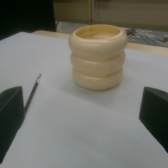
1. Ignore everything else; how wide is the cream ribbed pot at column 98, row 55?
It measures about 9.7 cm.
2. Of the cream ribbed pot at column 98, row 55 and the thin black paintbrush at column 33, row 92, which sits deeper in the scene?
The thin black paintbrush is more distant.
